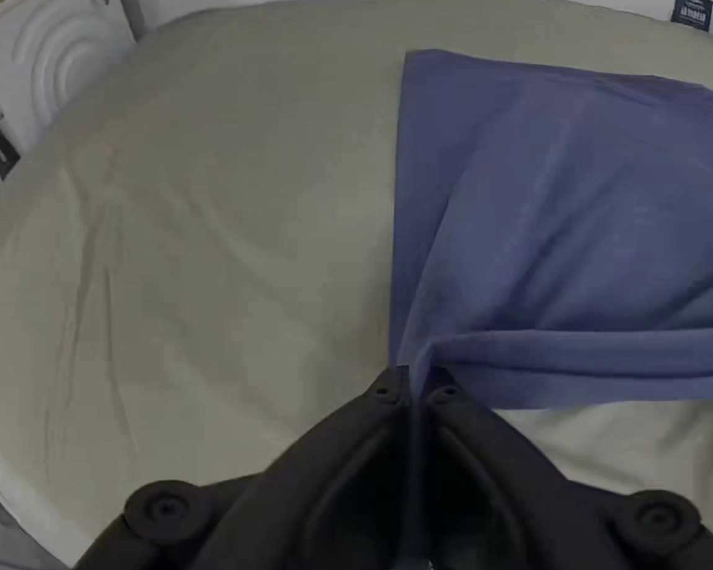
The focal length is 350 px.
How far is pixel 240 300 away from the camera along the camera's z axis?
0.833 feet

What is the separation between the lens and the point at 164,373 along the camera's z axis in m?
0.234

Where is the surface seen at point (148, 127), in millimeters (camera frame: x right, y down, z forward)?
(-312, -209, 422)

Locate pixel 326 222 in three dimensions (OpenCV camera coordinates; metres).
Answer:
(-0.024, -0.049, 0.278)

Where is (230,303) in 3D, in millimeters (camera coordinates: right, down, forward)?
(-94, 16, 254)

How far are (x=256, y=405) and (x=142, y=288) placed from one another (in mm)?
151

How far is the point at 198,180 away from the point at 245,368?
0.210 metres

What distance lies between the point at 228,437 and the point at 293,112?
0.338 meters

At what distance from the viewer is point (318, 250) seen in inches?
10.43

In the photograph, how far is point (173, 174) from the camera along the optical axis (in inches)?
13.62

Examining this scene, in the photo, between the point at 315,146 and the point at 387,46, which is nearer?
the point at 315,146

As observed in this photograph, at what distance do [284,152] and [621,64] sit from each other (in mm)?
558

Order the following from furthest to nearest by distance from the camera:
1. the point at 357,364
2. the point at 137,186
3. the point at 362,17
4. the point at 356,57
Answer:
the point at 362,17 > the point at 356,57 > the point at 137,186 > the point at 357,364

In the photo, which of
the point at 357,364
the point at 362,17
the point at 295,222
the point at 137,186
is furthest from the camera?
the point at 362,17

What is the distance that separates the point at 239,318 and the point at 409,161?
18.9 cm

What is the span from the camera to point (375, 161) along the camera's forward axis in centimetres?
30.7

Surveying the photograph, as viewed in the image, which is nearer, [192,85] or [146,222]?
[146,222]

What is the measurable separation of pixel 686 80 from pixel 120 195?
887mm

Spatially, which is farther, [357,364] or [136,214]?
[136,214]

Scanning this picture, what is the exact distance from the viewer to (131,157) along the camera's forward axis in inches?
15.10

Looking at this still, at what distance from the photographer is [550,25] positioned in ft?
1.599

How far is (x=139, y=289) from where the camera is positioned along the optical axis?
0.274 metres

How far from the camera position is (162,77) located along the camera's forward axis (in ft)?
1.730
